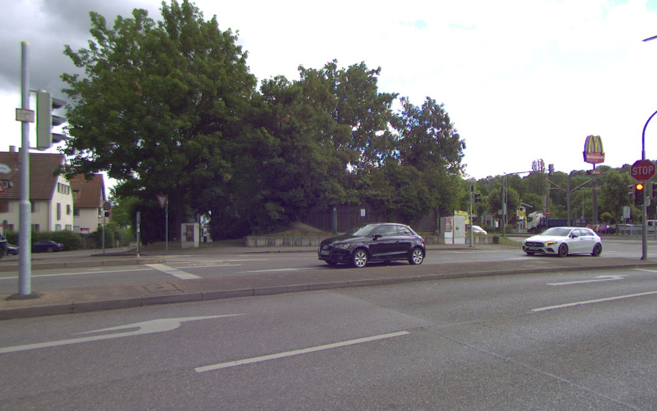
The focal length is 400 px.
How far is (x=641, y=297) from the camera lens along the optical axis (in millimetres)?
8212

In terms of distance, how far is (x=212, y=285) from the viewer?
7.48 metres

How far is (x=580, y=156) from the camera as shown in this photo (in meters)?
65.4

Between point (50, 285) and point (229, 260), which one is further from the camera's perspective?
point (229, 260)

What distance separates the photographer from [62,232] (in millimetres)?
48809

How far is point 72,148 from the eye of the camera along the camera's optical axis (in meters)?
23.6

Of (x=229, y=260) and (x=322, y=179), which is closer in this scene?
(x=229, y=260)

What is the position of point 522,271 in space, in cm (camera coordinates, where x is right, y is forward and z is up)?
(558, 1177, -183)

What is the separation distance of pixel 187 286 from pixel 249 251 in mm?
10296

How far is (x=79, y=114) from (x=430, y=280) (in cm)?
2155

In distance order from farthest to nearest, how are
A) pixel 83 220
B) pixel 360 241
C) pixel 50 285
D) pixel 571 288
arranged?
pixel 83 220 → pixel 360 241 → pixel 571 288 → pixel 50 285

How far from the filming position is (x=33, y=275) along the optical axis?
9.16 metres

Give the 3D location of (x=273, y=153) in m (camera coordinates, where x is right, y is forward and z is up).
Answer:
(-3.24, 23.25, 2.87)

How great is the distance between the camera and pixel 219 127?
22.4 m

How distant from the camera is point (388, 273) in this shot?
31.8 feet

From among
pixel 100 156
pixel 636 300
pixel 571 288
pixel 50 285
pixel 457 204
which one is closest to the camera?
pixel 50 285

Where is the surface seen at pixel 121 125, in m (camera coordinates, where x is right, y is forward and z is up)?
(-12.27, 23.39, 4.54)

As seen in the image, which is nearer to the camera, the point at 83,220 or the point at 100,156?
the point at 100,156

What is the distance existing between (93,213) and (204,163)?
2158 inches

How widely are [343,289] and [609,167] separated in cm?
6968

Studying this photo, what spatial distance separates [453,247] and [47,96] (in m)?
19.5

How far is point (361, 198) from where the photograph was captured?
25362 millimetres

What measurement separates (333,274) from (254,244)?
41.1 ft
